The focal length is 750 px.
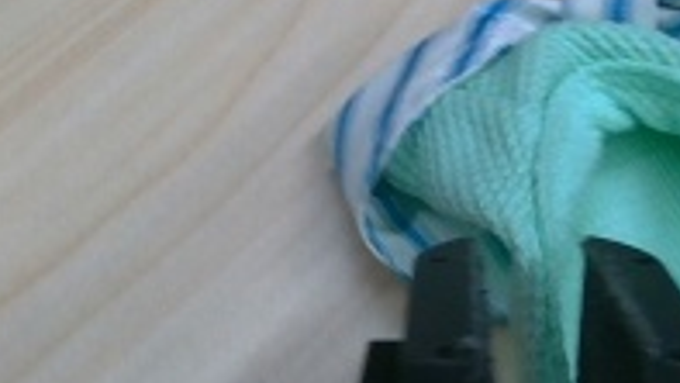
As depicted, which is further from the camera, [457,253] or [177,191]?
[177,191]

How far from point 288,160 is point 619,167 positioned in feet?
0.23

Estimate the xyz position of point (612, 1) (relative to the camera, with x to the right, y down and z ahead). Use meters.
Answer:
(0.059, -0.041, 0.157)

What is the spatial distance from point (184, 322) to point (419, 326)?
0.08 metres

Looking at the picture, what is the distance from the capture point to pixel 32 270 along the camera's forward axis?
16.0cm

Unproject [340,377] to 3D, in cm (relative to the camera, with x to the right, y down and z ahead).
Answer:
(0.0, 3.6, 14.5)

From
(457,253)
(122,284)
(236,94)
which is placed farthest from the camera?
(236,94)

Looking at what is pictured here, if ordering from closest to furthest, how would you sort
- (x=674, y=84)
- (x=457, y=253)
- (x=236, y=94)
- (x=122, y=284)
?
(x=457, y=253) → (x=674, y=84) → (x=122, y=284) → (x=236, y=94)

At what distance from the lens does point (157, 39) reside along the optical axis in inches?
7.40

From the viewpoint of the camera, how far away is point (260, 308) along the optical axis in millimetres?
153

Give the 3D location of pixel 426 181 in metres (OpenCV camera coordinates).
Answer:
(0.015, -0.002, 0.131)

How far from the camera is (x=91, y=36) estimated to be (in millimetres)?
190

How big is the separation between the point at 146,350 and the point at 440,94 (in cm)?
7.4

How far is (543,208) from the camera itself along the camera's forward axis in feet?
0.38

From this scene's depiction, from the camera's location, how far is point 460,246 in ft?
0.35

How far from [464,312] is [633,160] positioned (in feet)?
0.23

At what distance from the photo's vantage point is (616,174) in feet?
0.45

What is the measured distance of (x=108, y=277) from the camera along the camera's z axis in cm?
15.8

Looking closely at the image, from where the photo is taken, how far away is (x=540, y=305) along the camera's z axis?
0.356 ft

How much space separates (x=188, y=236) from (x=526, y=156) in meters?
0.08

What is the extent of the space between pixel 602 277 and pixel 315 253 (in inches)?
3.09

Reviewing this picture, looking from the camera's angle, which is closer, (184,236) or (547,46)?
(547,46)

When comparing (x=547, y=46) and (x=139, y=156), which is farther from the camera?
(x=139, y=156)
